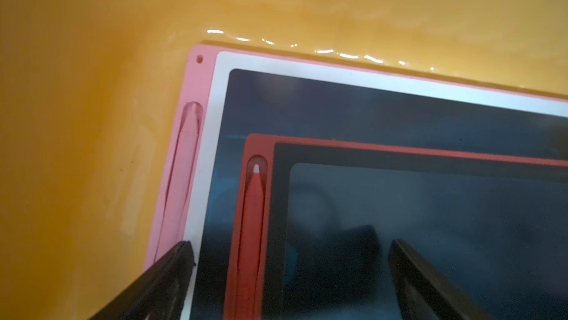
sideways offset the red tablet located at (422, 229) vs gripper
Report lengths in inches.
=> 2.7 in to the right
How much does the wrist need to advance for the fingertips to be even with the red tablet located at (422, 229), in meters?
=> 0.018 m
